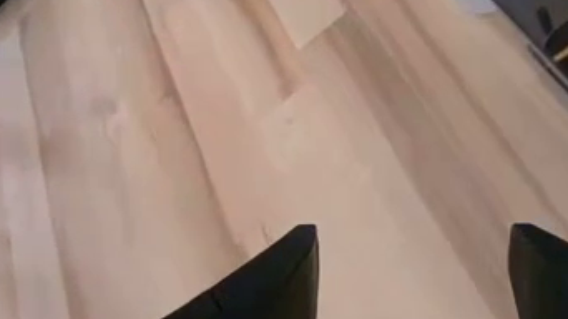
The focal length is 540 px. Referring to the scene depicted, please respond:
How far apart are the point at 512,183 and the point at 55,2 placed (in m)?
0.467

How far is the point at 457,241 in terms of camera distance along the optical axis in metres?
0.261

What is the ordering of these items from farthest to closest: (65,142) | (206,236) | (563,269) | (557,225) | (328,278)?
1. (65,142)
2. (206,236)
3. (328,278)
4. (557,225)
5. (563,269)

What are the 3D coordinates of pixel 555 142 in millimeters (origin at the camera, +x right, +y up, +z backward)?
(134, 8, -249)

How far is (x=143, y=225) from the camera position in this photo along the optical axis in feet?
1.268

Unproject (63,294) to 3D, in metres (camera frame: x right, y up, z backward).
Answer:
(-0.152, -0.095, -0.408)

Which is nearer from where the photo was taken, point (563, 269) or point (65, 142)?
point (563, 269)

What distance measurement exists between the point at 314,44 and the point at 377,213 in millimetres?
127

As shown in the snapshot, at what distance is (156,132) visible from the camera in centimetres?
41.0

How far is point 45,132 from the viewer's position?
1.592ft

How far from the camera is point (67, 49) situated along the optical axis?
0.510m

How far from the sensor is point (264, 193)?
1.109 ft

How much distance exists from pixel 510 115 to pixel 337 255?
12.0 centimetres

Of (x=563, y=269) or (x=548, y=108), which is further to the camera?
(x=548, y=108)

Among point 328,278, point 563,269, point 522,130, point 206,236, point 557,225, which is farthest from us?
point 206,236

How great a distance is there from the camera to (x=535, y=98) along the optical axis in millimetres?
261

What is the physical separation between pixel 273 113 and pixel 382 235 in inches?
4.52

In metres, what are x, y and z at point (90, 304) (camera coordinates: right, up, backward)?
(-0.128, -0.098, -0.389)

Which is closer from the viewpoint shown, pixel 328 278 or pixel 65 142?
pixel 328 278

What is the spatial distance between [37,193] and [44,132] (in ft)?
0.182

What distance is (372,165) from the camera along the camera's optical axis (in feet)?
0.990

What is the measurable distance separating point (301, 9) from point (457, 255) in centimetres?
20.1

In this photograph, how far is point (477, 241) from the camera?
256 mm
